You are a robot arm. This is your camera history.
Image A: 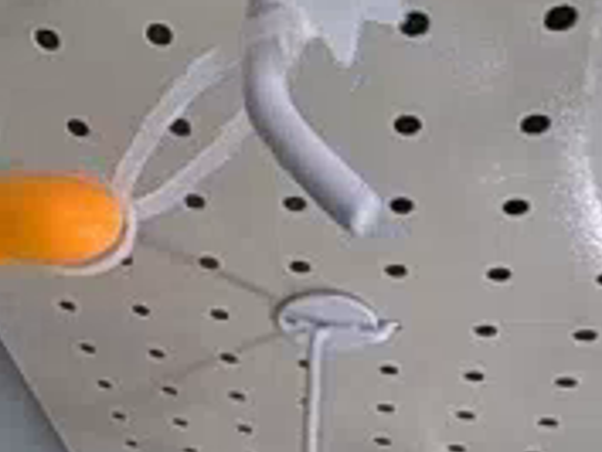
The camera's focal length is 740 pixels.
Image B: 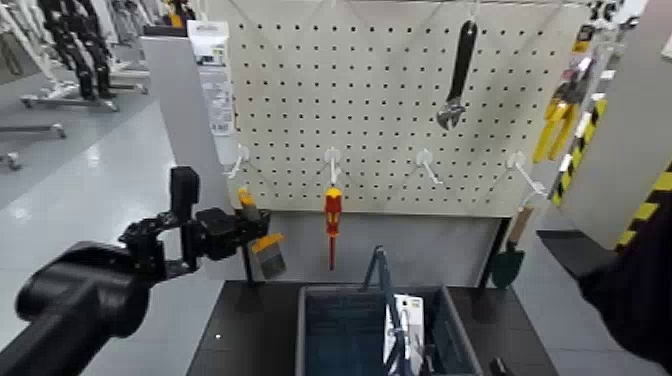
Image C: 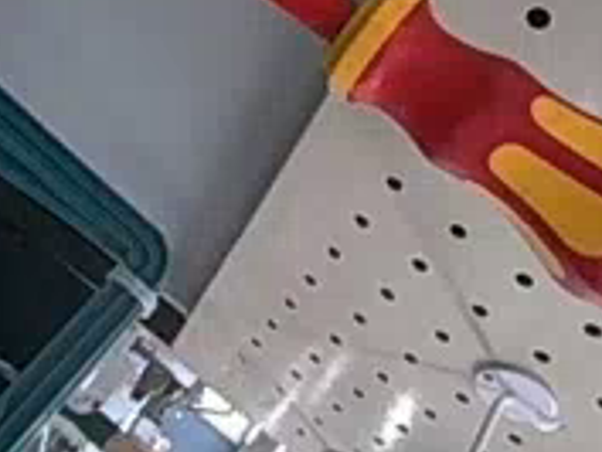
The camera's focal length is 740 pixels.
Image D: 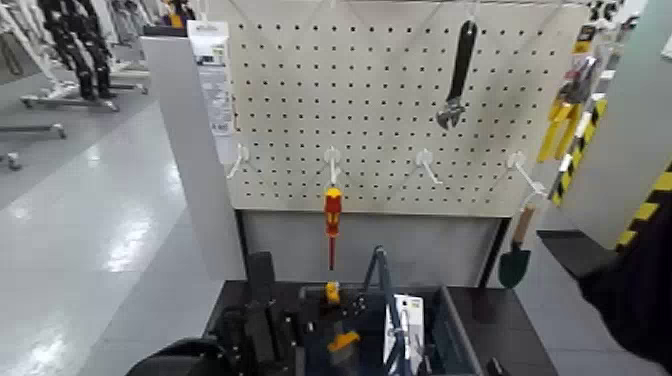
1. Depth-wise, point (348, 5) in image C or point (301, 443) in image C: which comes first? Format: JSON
{"result": "point (348, 5) in image C"}
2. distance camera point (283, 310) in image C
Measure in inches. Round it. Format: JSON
{"result_in": 15}
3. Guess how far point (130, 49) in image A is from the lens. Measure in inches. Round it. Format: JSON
{"result_in": 7}
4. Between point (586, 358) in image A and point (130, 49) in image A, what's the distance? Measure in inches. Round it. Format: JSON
{"result_in": 7}
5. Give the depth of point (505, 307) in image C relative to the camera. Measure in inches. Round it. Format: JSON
{"result_in": 12}
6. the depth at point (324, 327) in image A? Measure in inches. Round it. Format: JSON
{"result_in": 10}
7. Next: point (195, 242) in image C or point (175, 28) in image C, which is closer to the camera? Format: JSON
{"result": "point (175, 28) in image C"}
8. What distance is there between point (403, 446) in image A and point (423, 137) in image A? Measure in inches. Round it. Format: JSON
{"result_in": 7}
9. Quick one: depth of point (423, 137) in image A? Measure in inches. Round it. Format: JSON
{"result_in": 8}
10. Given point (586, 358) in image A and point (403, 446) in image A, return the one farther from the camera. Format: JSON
{"result": "point (403, 446) in image A"}
